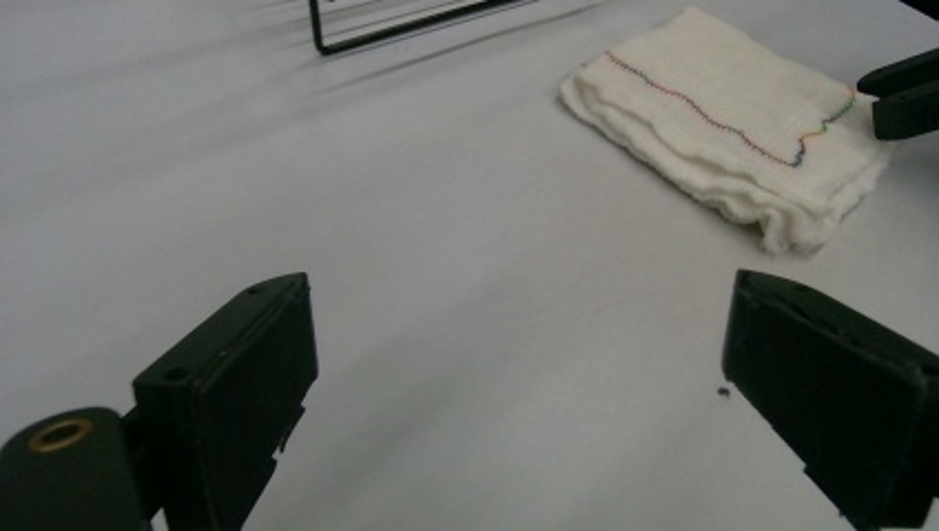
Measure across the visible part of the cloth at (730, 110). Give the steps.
True span ≈ 14.6 cm
Edges: (629, 40), (860, 201)
Apparent span = √((860 − 629)² + (201 − 40)²) = 282 px
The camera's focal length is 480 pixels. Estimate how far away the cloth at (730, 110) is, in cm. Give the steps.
Depth = focal length × true span ÷ apparent span = 480 × 14.6 ÷ 282 = 24.9 cm
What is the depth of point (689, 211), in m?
0.225
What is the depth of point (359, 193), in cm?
19.8
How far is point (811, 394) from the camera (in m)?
0.074
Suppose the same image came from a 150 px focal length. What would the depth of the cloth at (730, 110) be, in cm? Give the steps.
Depth = focal length × true span ÷ apparent span = 150 × 14.6 ÷ 282 = 7.8 cm
